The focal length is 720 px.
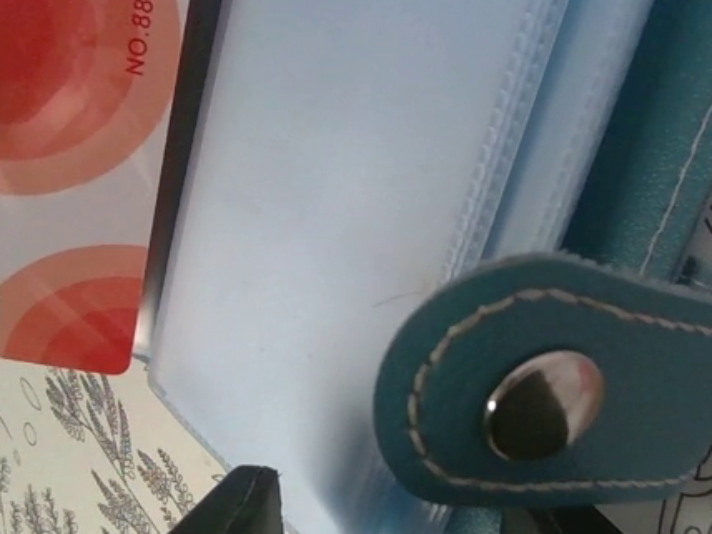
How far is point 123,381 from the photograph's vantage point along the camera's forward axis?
6.35 inches

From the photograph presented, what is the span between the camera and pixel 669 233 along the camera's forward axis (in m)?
0.08

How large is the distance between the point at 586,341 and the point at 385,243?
3.6cm

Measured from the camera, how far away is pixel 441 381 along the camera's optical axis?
2.14 inches

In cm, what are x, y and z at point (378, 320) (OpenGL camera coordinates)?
(0.3, -0.7, -9.2)

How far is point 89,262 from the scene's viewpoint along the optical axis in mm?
121

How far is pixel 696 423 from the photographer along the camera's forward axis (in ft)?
0.23

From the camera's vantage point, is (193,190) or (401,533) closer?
(401,533)

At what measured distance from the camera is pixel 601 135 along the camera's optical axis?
7.6 cm

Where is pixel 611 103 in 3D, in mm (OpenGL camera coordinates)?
(27, 17, -75)

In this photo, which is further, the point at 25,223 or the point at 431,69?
the point at 25,223

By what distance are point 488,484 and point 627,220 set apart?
36 millimetres

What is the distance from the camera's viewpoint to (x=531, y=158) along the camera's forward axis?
78 millimetres

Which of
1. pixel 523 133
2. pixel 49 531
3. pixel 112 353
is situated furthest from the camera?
pixel 49 531

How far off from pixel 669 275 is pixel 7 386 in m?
0.18

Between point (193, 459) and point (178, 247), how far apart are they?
0.05m

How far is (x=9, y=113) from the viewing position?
0.11 meters

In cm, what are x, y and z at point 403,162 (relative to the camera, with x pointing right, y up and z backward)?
(0.6, 1.3, -8.8)

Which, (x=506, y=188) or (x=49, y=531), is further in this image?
(x=49, y=531)

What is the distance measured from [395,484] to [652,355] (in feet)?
0.14

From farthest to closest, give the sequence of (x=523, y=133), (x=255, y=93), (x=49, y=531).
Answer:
1. (x=49, y=531)
2. (x=255, y=93)
3. (x=523, y=133)

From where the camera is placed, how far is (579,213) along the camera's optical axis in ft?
0.27
